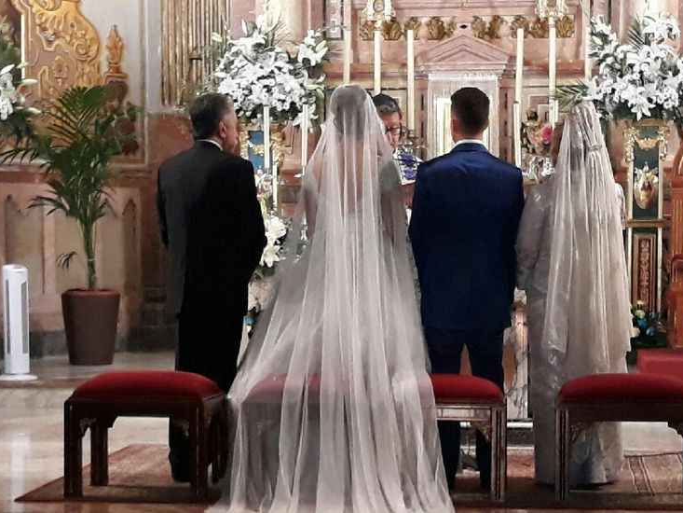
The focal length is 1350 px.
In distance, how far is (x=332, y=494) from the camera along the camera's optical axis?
5499 millimetres

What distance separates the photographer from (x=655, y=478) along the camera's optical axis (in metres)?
6.53

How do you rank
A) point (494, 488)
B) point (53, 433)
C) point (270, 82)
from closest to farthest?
1. point (494, 488)
2. point (53, 433)
3. point (270, 82)

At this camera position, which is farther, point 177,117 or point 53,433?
point 177,117

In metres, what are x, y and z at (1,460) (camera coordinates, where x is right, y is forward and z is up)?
(-1.80, 7.18, -1.08)

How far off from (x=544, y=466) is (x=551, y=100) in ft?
11.9

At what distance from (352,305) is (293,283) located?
332 millimetres

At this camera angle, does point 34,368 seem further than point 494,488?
Yes

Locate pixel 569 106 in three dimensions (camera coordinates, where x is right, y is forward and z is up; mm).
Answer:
(1809, 10640, 1185)

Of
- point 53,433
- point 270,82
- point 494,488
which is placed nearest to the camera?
point 494,488

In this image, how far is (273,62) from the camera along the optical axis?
10187mm

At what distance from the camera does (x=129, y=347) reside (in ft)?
38.0

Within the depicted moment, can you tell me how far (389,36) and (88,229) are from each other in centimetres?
307

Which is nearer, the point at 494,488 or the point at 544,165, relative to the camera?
the point at 494,488

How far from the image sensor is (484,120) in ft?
19.4

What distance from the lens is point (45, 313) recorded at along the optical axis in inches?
435

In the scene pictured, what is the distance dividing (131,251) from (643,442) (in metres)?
5.37

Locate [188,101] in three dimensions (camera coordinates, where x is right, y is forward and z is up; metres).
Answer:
(-1.28, 11.28, 1.29)

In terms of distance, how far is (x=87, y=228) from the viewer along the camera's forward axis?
33.9ft

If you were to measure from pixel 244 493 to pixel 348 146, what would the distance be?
153cm

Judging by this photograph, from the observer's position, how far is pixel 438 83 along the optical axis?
437 inches

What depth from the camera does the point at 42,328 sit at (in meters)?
11.0

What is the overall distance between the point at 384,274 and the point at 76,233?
5.98m
